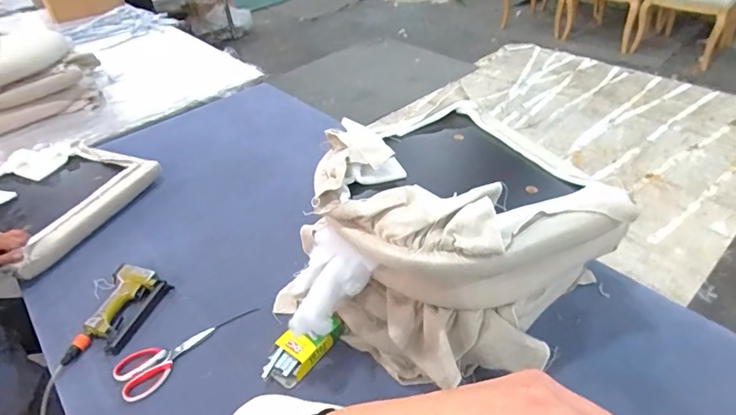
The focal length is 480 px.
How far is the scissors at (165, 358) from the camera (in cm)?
94.0
